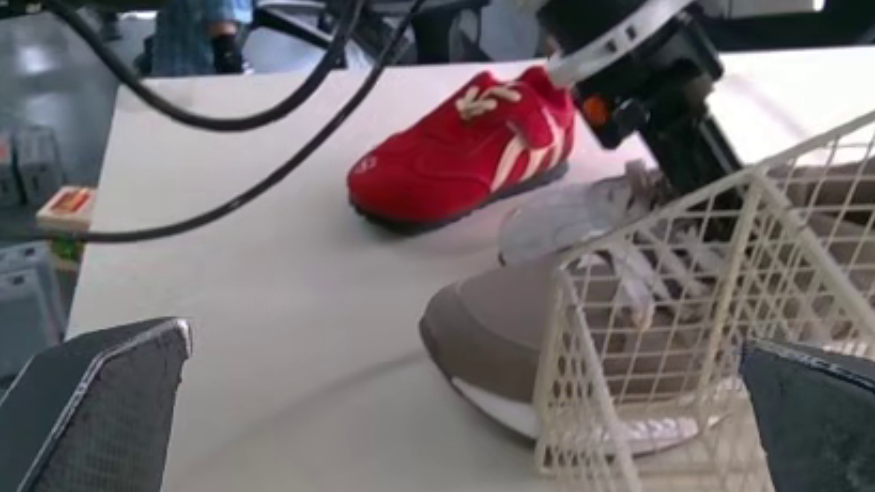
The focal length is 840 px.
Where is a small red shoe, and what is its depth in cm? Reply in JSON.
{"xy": [493, 144], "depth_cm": 49.7}
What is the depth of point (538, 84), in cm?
52.1
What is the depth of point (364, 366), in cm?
40.7
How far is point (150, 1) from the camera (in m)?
0.278
